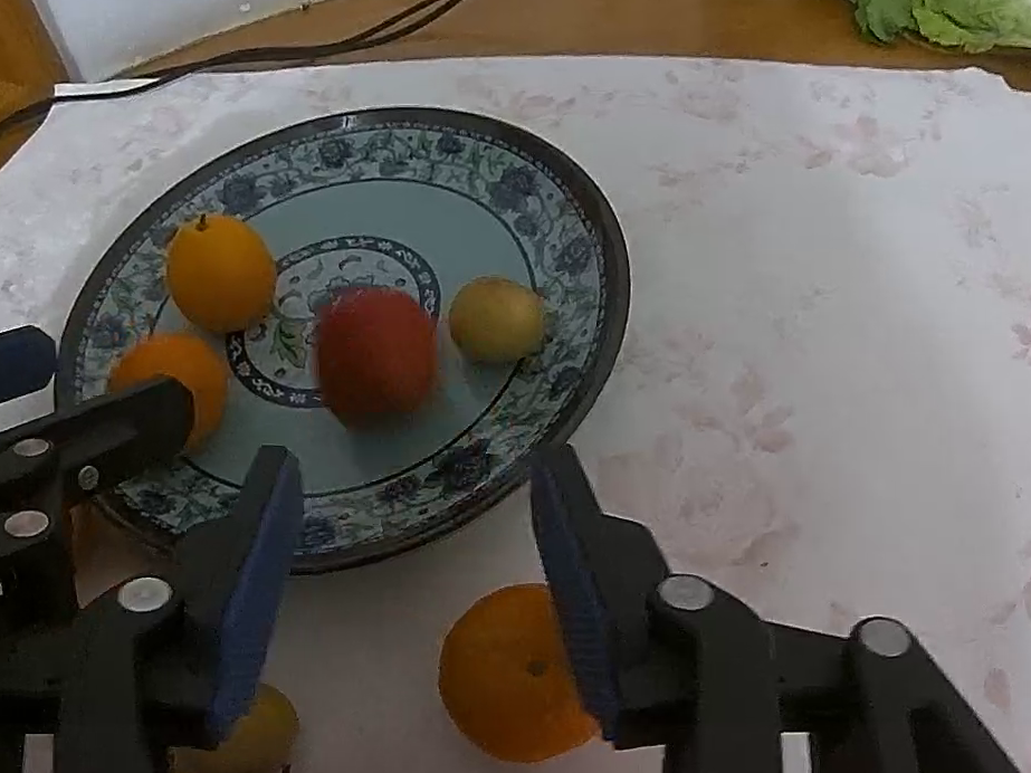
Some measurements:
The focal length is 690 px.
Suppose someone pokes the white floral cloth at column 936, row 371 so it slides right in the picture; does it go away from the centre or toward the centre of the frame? away from the centre
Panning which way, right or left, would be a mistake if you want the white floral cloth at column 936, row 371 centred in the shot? left
